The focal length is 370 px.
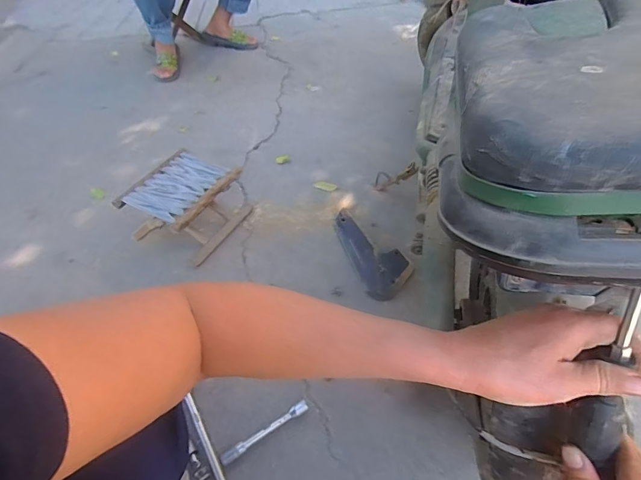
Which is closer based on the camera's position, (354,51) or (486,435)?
(486,435)

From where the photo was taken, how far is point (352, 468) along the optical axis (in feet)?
1.98

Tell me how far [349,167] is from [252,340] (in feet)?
2.94

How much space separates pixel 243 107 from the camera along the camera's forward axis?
1.41 m

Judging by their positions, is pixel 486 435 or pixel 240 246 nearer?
pixel 486 435

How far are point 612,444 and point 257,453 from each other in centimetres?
52.0

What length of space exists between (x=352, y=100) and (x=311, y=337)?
1252 mm

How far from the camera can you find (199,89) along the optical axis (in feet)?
5.00

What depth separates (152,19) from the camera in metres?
1.35

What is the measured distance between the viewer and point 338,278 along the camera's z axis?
2.822 ft

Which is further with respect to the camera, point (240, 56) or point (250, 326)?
point (240, 56)

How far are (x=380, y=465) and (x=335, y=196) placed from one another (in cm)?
66.8

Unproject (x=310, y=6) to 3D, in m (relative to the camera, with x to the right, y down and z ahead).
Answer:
(-0.056, -1.323, 2.080)

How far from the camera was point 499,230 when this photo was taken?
20.7cm

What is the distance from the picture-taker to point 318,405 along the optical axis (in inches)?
26.42

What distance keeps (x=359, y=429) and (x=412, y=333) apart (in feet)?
1.47

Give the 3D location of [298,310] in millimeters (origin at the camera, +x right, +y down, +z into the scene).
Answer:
(-17, 56, 290)

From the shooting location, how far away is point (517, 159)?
190 millimetres

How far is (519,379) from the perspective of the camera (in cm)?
24.4

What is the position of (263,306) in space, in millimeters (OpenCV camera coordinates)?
(-45, 52, 287)

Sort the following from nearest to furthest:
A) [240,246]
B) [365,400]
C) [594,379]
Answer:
[594,379]
[365,400]
[240,246]

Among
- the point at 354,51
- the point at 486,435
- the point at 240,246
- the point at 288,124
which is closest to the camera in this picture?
the point at 486,435

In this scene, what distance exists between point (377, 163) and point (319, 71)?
697mm
